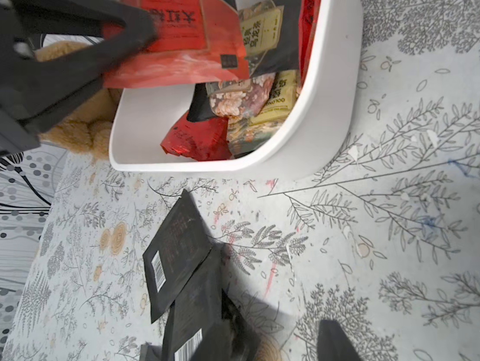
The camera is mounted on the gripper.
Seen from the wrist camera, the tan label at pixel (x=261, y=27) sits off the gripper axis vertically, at 0.079 metres up.
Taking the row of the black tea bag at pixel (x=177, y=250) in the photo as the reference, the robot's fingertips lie below it.
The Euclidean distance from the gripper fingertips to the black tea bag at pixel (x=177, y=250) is 0.196 metres.
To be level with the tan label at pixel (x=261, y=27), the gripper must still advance 0.186 metres.
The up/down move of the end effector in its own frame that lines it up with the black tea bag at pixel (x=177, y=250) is 0.094 metres down.
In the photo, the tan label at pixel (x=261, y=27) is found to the left of the gripper.
